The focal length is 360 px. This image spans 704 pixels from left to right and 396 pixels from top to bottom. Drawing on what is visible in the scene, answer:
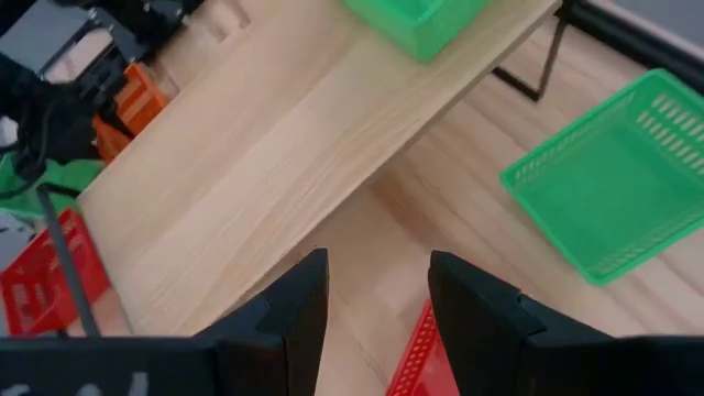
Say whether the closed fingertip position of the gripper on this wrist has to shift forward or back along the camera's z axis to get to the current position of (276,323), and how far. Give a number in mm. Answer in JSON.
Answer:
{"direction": "back", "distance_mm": 47}

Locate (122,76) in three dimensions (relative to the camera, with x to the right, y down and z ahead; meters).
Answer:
(-0.326, -0.178, 0.510)

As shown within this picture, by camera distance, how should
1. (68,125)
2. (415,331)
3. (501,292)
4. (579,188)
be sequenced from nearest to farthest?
(501,292) < (415,331) < (579,188) < (68,125)

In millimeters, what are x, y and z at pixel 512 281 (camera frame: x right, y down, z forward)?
(153, 76, 332)

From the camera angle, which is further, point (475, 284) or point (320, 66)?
point (320, 66)

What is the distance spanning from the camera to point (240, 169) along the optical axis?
0.290 m

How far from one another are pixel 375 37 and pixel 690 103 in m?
0.253

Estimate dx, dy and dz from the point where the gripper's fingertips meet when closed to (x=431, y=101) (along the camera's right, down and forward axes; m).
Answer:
(0.048, -0.088, 0.142)

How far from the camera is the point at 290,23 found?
317 mm

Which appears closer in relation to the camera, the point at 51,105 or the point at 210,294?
the point at 210,294

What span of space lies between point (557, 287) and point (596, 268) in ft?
0.117

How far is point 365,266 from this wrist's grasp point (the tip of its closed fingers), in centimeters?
27.9

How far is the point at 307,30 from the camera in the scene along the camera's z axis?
30.9 centimetres

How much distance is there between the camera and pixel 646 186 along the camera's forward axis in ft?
1.037

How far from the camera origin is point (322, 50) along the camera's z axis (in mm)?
298

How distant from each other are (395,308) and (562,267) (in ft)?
0.524

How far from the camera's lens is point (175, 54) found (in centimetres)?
58.3

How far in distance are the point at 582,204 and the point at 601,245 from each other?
41 mm

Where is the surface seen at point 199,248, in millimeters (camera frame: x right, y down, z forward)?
(-118, 38, 282)

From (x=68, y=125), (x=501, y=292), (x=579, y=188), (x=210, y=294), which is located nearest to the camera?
(x=501, y=292)

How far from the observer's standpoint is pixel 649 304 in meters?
0.294

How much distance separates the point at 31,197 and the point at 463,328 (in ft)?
2.528

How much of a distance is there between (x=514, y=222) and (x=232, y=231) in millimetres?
261

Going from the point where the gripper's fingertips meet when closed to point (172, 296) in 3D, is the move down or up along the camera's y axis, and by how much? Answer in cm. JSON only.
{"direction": "down", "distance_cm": 5.7}

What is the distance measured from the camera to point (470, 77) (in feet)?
0.809

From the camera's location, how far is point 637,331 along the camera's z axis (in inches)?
11.43
